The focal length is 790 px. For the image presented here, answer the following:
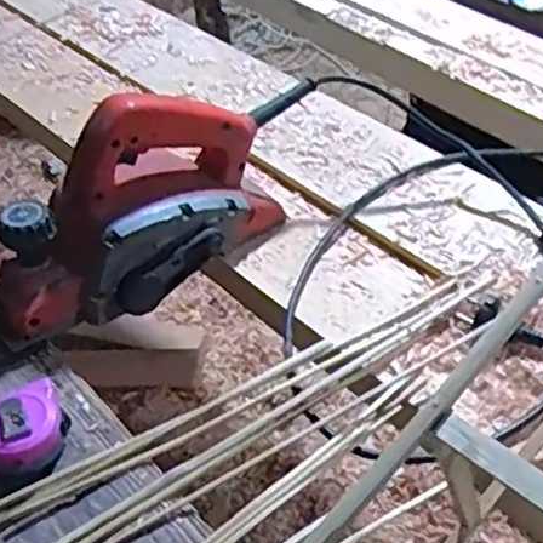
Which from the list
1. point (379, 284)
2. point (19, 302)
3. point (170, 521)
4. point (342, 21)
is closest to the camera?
point (170, 521)

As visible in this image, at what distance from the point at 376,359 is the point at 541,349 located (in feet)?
0.402

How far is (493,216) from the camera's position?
71.1cm

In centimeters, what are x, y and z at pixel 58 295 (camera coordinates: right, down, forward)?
(-16.5, 1.8, 60.7)

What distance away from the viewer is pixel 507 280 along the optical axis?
651 millimetres

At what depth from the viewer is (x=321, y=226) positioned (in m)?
0.740

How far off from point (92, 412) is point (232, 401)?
0.103 metres

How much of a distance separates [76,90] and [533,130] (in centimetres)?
53.4

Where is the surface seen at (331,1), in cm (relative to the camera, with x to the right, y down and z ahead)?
(7.9, -35.4, 105.6)

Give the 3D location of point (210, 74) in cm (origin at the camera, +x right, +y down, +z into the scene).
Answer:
(-7.3, -23.3, 94.3)

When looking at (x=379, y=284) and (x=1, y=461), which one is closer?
(x=1, y=461)

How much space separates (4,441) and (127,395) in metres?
0.564

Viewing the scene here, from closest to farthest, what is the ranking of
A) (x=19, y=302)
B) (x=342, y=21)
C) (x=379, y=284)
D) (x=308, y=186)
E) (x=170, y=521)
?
(x=170, y=521) < (x=19, y=302) < (x=379, y=284) < (x=308, y=186) < (x=342, y=21)

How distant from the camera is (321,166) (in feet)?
2.596

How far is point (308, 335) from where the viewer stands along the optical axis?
24.78 inches

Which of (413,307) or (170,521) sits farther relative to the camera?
(413,307)

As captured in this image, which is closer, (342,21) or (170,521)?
(170,521)

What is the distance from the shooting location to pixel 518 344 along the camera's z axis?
0.599 metres

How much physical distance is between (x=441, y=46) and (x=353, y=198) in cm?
30.6

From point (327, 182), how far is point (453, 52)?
0.937ft

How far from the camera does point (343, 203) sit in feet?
2.456

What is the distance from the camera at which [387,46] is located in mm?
977

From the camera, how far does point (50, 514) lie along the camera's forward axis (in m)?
0.507
